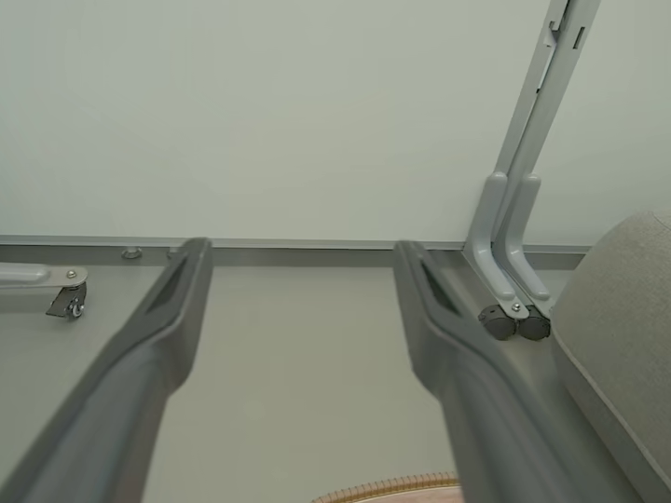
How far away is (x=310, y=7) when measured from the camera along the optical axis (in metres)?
0.640

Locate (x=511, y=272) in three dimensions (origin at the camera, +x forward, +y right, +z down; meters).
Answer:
(0.919, 0.338, 0.039)

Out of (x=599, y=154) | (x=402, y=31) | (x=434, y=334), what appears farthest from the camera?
(x=599, y=154)

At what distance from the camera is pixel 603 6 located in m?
0.726

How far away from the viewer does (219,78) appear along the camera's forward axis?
2.195 ft

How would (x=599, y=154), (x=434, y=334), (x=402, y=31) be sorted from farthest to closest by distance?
(x=599, y=154) → (x=402, y=31) → (x=434, y=334)

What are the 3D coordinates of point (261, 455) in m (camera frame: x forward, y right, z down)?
(0.602, -0.096, 0.267)

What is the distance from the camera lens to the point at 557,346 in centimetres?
70.0

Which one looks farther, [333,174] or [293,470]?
[333,174]

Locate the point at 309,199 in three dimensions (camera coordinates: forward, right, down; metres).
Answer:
(0.826, -0.044, -0.095)

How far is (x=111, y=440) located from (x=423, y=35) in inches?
29.40

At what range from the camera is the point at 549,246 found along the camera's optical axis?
100.0cm

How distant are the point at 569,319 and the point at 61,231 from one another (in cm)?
82.3

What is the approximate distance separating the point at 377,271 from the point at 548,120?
0.413m

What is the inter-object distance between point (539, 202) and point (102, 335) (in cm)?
83.4

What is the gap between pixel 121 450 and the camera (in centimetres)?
6.5

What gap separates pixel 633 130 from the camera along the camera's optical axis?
87.1 centimetres

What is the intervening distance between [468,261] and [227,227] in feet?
1.551

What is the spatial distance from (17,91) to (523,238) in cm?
92.4

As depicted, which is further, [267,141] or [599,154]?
[599,154]

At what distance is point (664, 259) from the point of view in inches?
21.90

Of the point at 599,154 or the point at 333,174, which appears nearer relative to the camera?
the point at 333,174

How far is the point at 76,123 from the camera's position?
0.662 meters
